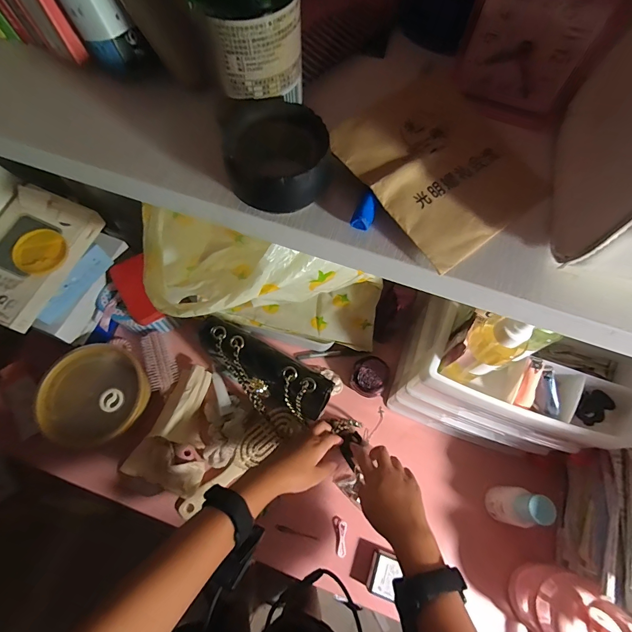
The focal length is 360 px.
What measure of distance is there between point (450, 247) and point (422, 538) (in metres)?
0.377

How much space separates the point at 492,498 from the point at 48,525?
1294 millimetres

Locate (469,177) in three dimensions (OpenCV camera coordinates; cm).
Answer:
(7.3, -6.6, 17.0)

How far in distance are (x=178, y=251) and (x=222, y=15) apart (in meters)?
0.278

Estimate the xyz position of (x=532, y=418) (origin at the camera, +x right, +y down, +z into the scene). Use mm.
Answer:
(249, 118, 411)

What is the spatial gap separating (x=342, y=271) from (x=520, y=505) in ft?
1.400

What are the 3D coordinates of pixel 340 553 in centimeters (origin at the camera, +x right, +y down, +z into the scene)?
(3.5, 34.8, 52.3)

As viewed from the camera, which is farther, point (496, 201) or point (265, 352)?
point (265, 352)

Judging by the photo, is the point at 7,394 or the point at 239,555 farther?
the point at 7,394

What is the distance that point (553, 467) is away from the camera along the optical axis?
566mm

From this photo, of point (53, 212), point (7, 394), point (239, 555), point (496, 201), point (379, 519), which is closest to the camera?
point (496, 201)

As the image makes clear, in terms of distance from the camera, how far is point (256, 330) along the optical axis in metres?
0.657

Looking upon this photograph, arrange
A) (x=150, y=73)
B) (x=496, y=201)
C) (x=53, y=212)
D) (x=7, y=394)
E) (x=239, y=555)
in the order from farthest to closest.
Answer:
1. (x=7, y=394)
2. (x=53, y=212)
3. (x=239, y=555)
4. (x=150, y=73)
5. (x=496, y=201)

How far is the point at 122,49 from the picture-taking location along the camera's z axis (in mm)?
183

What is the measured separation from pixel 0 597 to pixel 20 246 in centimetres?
116.5

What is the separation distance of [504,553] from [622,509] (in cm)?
19.3

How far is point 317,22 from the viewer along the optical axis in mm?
207

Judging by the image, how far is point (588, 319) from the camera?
150 mm

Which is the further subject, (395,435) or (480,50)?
(395,435)

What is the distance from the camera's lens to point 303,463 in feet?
1.532

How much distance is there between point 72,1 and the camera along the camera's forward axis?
0.165m

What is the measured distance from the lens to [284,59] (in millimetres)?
150

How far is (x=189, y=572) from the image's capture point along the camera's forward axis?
0.343 metres
